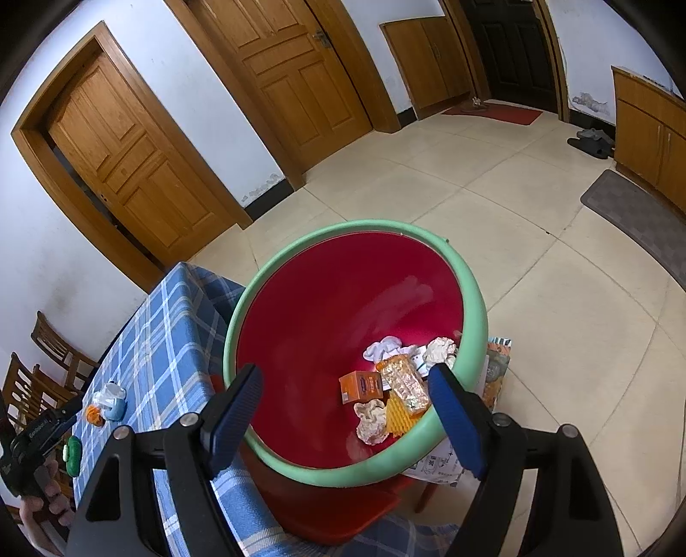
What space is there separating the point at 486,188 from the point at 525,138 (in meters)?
0.67

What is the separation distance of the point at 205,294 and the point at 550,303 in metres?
0.87

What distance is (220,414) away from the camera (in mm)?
74

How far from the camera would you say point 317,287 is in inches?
12.66

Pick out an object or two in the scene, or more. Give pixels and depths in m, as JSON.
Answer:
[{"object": "red basin", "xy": [317, 326], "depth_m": 0.356}, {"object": "small orange box", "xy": [360, 386], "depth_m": 0.370}]

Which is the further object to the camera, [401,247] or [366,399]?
[366,399]

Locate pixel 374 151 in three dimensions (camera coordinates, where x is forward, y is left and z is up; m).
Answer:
(1.616, -0.208, 1.014)

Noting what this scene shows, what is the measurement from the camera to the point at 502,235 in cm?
80.9

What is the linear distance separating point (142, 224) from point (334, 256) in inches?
81.27

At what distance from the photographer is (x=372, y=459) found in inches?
5.05

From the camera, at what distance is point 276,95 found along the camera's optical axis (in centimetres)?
139.6

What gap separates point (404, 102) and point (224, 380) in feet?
7.16

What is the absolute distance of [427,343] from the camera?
0.39 meters

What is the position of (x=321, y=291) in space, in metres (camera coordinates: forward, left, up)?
(0.327, 0.028, 0.007)

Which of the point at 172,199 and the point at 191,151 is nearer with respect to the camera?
the point at 191,151

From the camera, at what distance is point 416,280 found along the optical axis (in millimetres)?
287

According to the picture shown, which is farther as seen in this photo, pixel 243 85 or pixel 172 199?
pixel 172 199

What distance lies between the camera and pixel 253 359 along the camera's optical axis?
27.4 centimetres
